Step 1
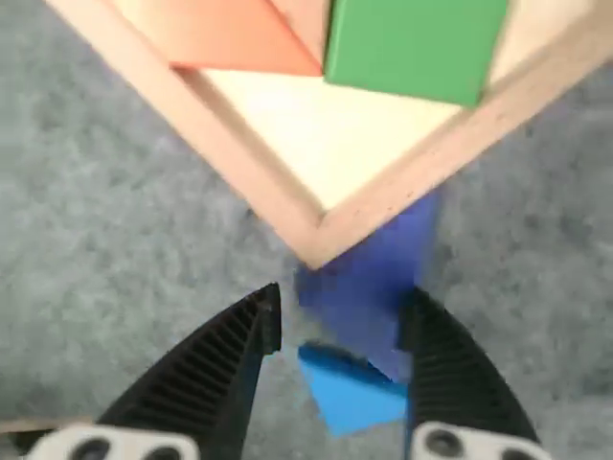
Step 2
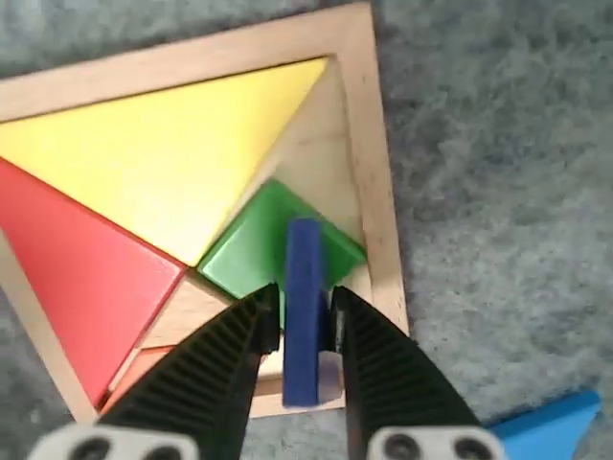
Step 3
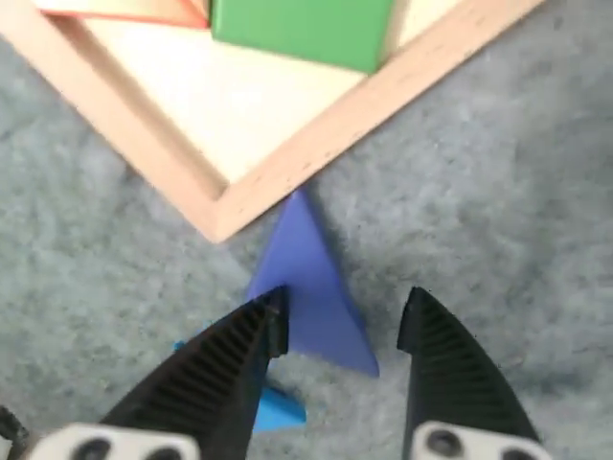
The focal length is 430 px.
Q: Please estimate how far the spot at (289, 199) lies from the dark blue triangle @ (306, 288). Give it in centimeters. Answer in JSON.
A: {"estimate_cm": 2.8}
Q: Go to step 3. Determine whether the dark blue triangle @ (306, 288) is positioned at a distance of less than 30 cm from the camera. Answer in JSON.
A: {"estimate": true}
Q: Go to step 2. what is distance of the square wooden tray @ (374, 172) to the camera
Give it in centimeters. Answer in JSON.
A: {"estimate_cm": 11.7}
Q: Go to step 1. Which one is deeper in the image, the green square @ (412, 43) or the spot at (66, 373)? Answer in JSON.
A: {"estimate": "spot at (66, 373)"}
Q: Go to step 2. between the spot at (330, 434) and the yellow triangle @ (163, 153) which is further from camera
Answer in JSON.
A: {"estimate": "spot at (330, 434)"}
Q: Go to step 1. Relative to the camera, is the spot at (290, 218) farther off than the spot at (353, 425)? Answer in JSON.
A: {"estimate": false}
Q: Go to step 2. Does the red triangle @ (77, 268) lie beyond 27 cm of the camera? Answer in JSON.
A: {"estimate": false}
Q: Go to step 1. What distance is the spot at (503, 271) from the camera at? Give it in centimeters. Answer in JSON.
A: {"estimate_cm": 13.1}
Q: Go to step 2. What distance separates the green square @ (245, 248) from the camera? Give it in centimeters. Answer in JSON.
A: {"estimate_cm": 12.9}
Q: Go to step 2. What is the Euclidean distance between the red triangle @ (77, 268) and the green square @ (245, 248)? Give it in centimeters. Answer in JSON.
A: {"estimate_cm": 5.4}
